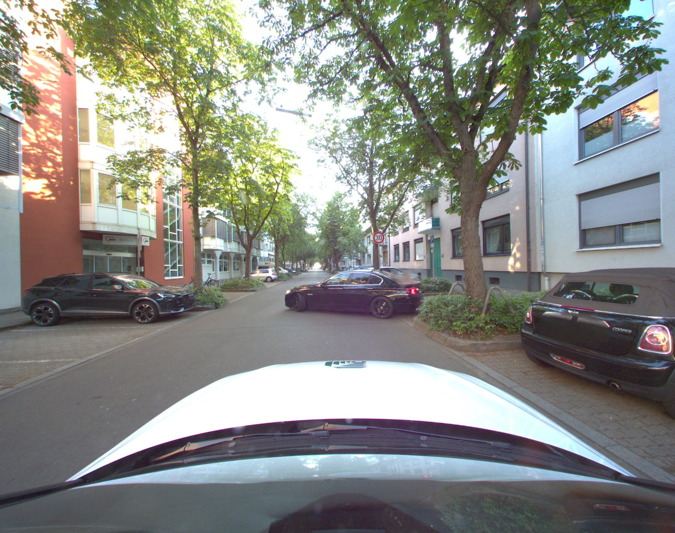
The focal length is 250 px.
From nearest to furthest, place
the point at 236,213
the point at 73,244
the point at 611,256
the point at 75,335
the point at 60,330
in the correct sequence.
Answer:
the point at 75,335 → the point at 60,330 → the point at 611,256 → the point at 73,244 → the point at 236,213

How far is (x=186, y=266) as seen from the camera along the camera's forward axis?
21.2 metres

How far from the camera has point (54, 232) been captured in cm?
1064

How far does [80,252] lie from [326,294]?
485 inches

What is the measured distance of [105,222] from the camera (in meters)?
12.2

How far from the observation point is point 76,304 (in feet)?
24.1

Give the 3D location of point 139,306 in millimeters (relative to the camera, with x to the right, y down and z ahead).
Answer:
(-6128, 1223, 7618)

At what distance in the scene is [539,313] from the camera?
3429mm

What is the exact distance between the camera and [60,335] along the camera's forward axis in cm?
641

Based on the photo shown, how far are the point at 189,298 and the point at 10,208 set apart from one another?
6081mm

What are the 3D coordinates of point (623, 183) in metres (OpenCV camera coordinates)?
(8.35, -2.38, 7.49)

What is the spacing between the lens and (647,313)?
2.50m

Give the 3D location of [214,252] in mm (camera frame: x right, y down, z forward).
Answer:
(-13441, -1359, 26635)

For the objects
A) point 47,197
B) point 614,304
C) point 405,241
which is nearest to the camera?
point 614,304

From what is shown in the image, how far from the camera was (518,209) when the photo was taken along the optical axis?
1131 centimetres

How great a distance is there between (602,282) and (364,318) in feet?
17.2

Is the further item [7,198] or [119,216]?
[119,216]

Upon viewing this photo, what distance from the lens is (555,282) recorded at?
142 inches

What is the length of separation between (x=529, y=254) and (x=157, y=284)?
14689mm

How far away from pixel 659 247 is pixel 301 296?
10105 millimetres

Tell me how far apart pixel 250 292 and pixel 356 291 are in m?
11.1

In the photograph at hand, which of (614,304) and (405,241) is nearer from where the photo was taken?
(614,304)

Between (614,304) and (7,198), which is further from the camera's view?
(7,198)
